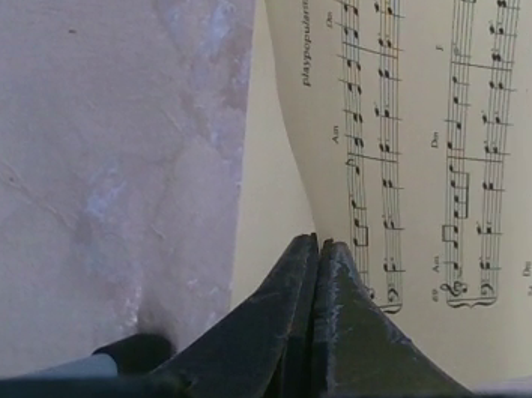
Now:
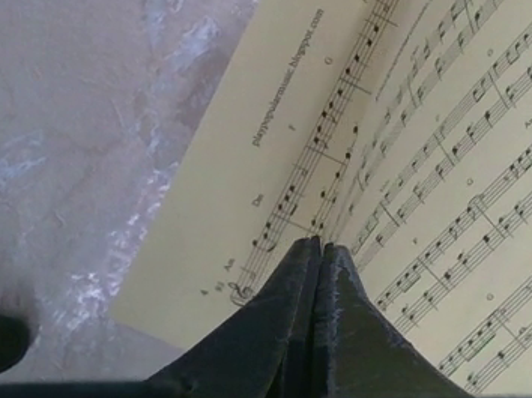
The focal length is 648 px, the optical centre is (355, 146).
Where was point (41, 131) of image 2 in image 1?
[114, 158]
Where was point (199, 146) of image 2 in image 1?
[254, 125]
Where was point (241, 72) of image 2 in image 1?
[267, 39]
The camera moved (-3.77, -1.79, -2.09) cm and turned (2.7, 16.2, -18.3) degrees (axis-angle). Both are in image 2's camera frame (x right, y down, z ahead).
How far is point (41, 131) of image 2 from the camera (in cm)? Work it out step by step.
Match in image 1: (114, 158)
Lens distortion: small
Without the rotation = (114, 158) rotated by (-2.7, -16.2, 18.3) degrees = (-117, 71)
Parallax in x = -117 - 41 = -158 px
Pixels from centre = -117 - 355 = -472 px
Depth = (focal length * move right - pixels from centre * move ahead) / parallax = (648 * (-3.77) - (-472) * (-2.09)) / (-158) = (-2442.96 - 986.48) / (-158) = -3429.44 / (-158) = 21.7 cm
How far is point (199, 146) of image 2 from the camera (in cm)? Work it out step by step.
Match in image 1: (254, 125)
Lens distortion: small
Without the rotation = (254, 125) rotated by (-2.7, -16.2, 18.3) degrees = (64, 91)
Parallax in x = 64 - 199 = -135 px
Pixels from centre = 64 - 355 = -291 px
Depth = (focal length * move right - pixels from centre * move ahead) / parallax = (648 * (-3.77) - (-291) * (-2.09)) / (-135) = (-2442.96 - 608.19) / (-135) = -3051.15 / (-135) = 22.6 cm
